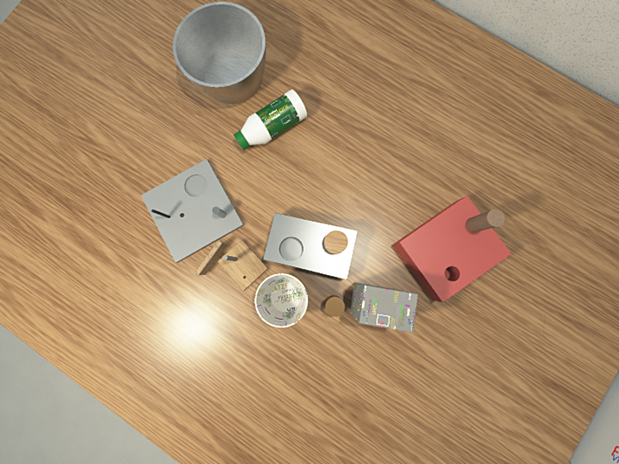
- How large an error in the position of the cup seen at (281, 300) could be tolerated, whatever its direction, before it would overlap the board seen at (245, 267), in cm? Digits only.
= 2.7
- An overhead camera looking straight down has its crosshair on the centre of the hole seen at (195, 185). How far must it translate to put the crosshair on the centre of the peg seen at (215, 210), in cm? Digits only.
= 6.9
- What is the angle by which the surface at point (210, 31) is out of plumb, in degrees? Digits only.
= 13
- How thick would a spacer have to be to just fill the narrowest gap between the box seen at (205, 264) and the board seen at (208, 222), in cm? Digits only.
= 0.8
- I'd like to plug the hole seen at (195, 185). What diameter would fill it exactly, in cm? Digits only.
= 3.9
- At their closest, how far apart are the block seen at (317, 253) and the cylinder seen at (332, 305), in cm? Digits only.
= 2.9
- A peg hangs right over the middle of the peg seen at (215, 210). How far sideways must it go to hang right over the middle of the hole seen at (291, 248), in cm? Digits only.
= 13.0
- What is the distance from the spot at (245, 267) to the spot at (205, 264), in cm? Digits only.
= 6.1
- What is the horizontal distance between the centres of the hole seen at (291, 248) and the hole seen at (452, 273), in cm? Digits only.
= 24.3
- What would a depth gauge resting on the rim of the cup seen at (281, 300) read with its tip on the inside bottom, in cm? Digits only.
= 6.3
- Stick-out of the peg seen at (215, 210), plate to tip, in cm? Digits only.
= 3.8
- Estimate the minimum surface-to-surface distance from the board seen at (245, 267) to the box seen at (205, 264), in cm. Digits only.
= 0.5
